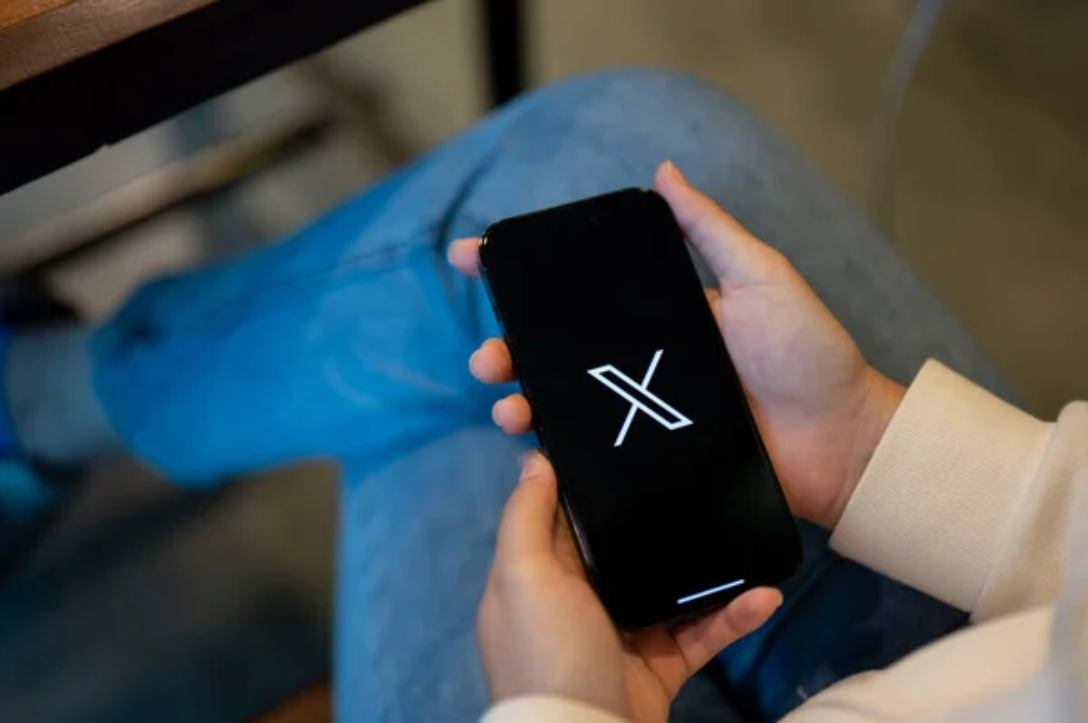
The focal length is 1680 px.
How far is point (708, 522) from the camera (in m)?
0.545
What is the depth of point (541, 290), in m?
0.562
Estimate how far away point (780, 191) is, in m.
0.625
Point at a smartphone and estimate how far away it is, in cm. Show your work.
Position in the image: (637, 406)
Edge pixels: (557, 207), (717, 606)
Apparent size = sqrt((717 - 557)^2 + (606 - 207)^2) = 430 px
True size ≈ 14.2 cm
Distance = focal length * true size / apparent size = 1680 * 14.2 / 430 = 55.5 cm
